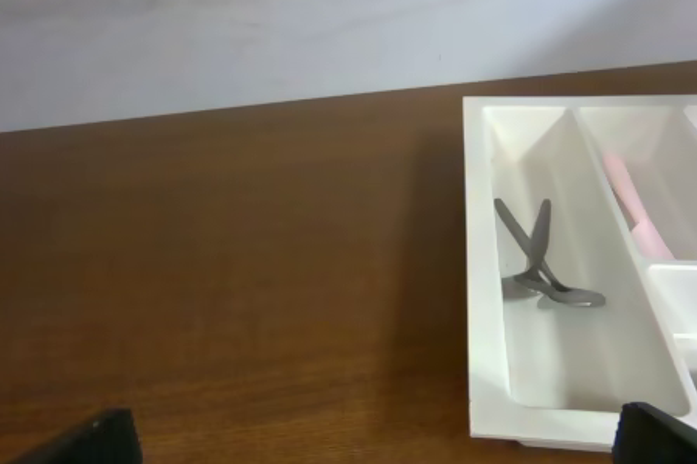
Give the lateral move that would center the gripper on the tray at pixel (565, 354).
About 10.9 cm right.
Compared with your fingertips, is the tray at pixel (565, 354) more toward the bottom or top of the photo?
The tray at pixel (565, 354) is nearer the top of the photo than the fingertips.
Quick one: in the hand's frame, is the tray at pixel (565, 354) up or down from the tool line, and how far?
Move the gripper 11.1 cm down.
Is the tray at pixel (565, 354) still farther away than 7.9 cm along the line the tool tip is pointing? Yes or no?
Yes.
